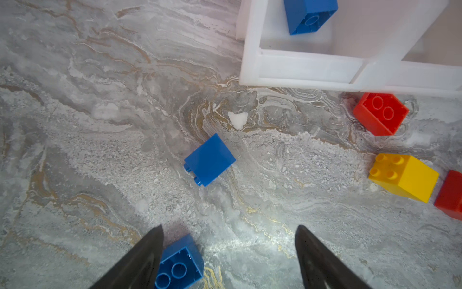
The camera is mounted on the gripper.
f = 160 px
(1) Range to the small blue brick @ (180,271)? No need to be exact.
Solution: The small blue brick @ (180,271) sits 15 centimeters from the camera.
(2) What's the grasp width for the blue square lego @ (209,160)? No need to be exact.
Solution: The blue square lego @ (209,160) is roughly 4 centimeters across.
